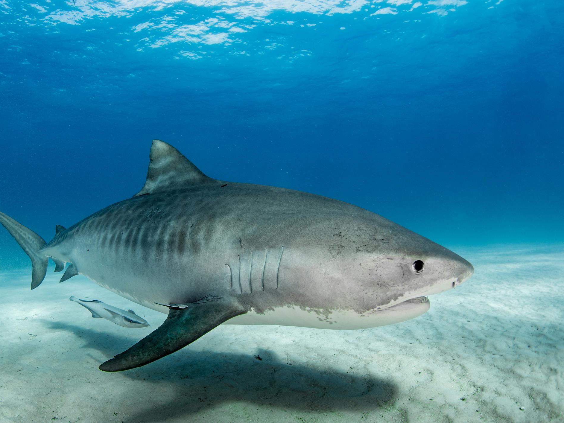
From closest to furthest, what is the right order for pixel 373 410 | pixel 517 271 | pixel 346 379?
pixel 373 410, pixel 346 379, pixel 517 271

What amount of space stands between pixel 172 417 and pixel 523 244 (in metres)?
25.5

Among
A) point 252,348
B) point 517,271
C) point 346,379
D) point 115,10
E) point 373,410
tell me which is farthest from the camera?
point 115,10

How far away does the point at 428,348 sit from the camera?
3.78m

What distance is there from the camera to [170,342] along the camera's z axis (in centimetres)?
193

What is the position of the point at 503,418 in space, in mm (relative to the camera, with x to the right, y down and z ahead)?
(1557, 1459, 2442)

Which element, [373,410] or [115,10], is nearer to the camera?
[373,410]

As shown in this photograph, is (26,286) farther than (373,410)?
Yes

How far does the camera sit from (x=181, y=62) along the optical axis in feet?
87.7

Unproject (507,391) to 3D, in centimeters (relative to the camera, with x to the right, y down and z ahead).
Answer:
(182, 145, 279)

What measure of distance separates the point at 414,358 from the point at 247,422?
1.98m

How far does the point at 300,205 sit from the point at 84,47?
27.7 m

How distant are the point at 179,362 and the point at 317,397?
59.6 inches

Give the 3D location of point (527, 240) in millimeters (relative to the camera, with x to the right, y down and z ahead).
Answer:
(20006, 2338, 28298)

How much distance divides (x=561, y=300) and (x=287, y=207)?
19.1 ft

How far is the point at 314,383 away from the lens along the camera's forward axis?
9.74ft

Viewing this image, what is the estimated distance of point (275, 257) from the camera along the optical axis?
2.29 meters

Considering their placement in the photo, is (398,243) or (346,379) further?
(346,379)

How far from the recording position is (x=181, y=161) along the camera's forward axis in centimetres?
354

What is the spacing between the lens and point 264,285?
90.6 inches

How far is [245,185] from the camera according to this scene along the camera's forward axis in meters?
3.14

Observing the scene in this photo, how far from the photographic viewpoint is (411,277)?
1993 millimetres

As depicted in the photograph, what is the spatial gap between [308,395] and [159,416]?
1142 mm
